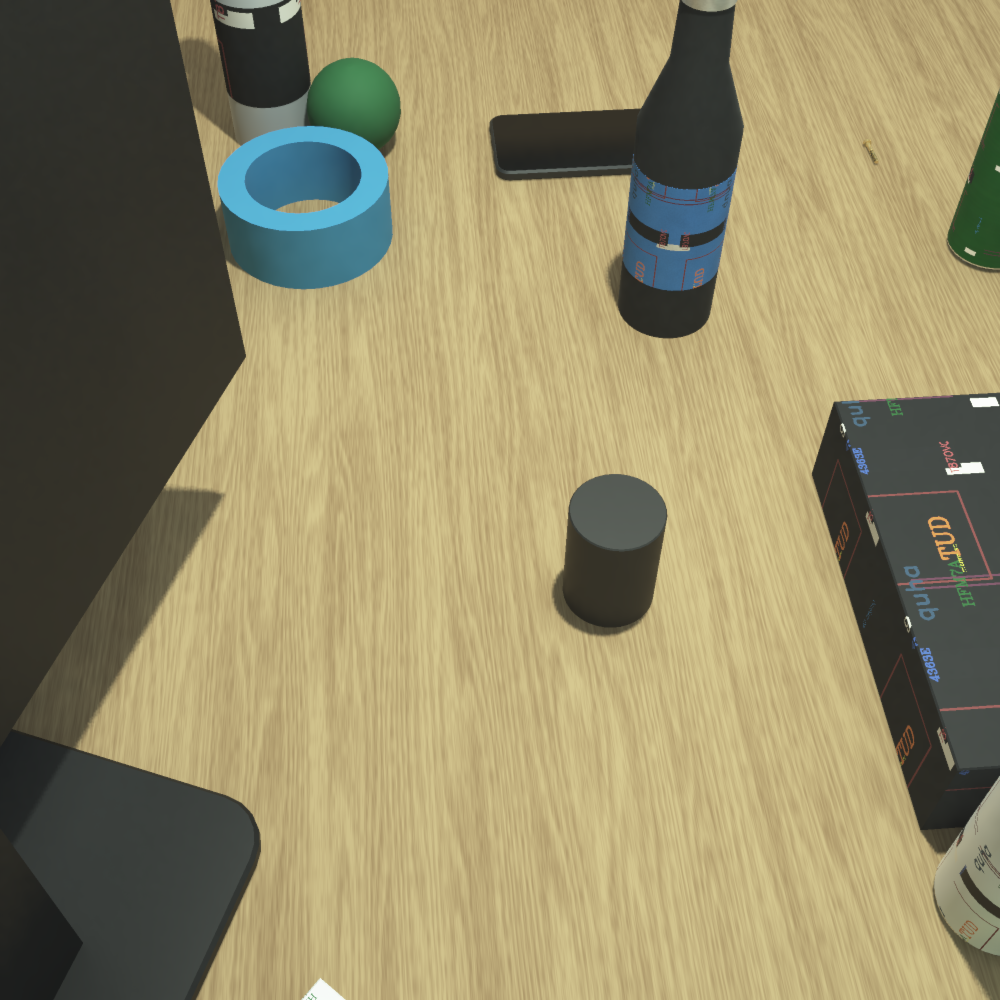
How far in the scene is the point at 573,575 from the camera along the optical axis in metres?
0.639

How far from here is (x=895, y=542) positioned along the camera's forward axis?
616 millimetres

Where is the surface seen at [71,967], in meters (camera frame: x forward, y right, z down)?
(0.536, -0.183, 0.200)

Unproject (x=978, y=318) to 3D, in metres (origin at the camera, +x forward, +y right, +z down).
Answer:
(0.807, 0.308, -0.117)

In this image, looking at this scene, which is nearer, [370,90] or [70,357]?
[70,357]

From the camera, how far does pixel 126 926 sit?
0.547 metres

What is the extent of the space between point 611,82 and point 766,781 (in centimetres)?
59.1

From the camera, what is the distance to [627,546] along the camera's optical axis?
0.605 meters

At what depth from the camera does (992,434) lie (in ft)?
2.167

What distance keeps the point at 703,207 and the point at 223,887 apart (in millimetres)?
444

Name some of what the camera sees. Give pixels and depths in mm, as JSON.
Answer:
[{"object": "phone", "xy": [563, 144], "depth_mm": 908}, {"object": "cylinder", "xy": [613, 549], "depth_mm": 604}]

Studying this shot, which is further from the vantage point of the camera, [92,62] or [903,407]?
[903,407]

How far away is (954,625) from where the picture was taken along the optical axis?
58.5 centimetres

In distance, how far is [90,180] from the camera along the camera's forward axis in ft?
1.490

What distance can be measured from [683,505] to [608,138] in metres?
0.336

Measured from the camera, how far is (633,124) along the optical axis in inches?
36.36

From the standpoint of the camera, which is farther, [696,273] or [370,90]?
[370,90]

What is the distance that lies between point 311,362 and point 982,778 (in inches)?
17.79
